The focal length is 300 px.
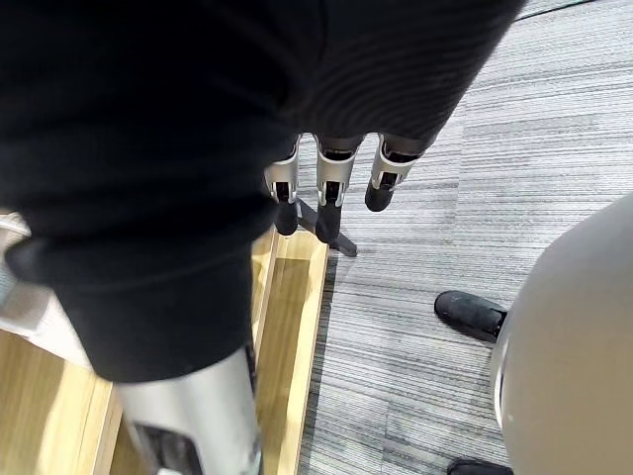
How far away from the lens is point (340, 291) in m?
0.633

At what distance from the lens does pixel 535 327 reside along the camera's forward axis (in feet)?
0.472

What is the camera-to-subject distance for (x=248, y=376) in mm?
66

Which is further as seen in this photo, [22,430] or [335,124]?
[22,430]

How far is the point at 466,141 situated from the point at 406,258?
257 millimetres

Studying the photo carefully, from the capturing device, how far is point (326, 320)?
632 mm

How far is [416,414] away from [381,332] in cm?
14.6

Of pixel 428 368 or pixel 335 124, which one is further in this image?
pixel 428 368

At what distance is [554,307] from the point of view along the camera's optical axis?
136mm

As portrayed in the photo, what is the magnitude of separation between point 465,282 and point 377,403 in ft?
0.896

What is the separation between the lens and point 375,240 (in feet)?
2.032

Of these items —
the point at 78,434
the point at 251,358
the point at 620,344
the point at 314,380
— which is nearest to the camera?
the point at 251,358

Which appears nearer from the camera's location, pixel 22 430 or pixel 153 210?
pixel 153 210

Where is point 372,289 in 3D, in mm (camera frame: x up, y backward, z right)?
(-79, -602, 130)

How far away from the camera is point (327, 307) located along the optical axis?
2.096 feet

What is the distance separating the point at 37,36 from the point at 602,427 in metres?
0.181

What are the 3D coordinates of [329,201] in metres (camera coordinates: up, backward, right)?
(0.025, -0.155, 0.011)

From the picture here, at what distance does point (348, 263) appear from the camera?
0.638m

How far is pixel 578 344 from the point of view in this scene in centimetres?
12.0

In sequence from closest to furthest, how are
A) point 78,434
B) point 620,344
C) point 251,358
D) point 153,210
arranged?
point 153,210 → point 251,358 → point 620,344 → point 78,434

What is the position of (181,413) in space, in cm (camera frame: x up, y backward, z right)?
(-2.9, -5.3, -2.3)

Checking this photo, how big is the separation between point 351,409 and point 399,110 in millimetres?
605

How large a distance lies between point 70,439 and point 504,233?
2.071ft
